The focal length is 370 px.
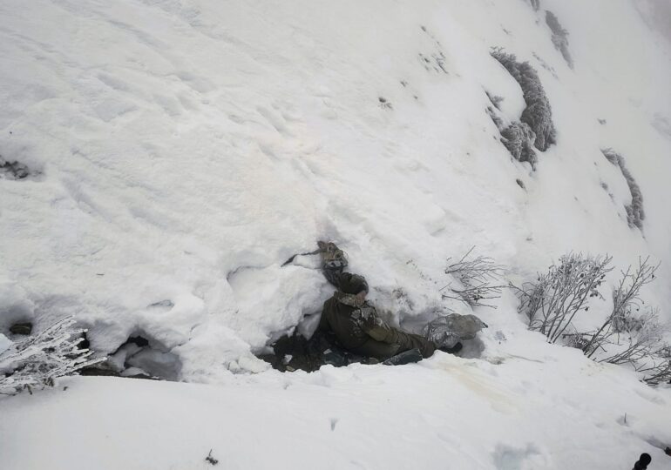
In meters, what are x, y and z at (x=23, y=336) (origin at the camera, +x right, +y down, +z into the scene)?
(-2.00, 0.65, 2.36)

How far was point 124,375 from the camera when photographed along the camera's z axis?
271cm

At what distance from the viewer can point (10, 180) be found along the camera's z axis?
2.94 m

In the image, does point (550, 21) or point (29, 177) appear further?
point (550, 21)

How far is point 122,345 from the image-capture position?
9.25 feet

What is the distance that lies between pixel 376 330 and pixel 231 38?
5.11 metres

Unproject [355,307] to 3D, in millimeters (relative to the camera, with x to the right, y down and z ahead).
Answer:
(205, 761, 3855)

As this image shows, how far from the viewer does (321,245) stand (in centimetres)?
443

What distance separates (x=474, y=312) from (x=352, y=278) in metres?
2.09

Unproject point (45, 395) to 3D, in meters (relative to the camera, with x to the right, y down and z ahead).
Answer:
(-1.40, 0.78, 1.79)

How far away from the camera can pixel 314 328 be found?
405cm

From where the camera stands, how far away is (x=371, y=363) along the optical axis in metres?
3.88

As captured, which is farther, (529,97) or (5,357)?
(529,97)

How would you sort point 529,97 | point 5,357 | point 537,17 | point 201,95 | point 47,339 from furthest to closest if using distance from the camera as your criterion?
point 537,17, point 529,97, point 201,95, point 47,339, point 5,357

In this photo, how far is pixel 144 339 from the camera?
2.91 meters

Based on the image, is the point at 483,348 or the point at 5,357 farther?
the point at 483,348

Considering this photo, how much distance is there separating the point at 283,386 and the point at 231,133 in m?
3.07

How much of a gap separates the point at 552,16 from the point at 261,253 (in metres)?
24.3

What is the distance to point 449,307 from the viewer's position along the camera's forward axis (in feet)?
16.1

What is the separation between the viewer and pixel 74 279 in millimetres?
2713

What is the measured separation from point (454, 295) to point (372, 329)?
1.77m

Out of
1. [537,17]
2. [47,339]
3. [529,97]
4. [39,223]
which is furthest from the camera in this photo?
[537,17]

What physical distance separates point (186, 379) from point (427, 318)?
10.0ft
